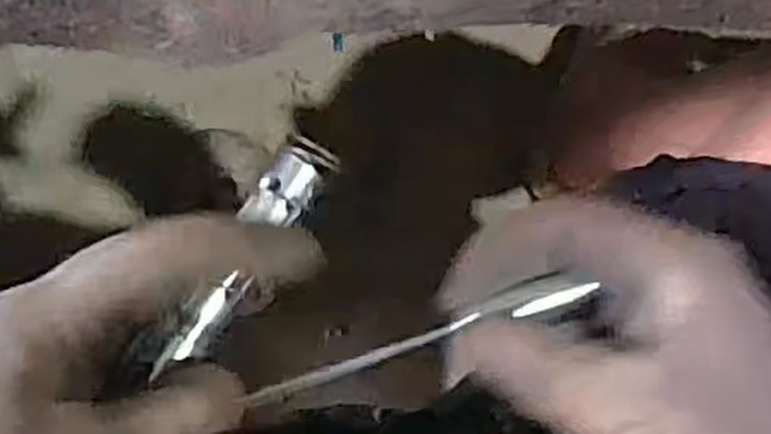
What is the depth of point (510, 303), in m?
0.272
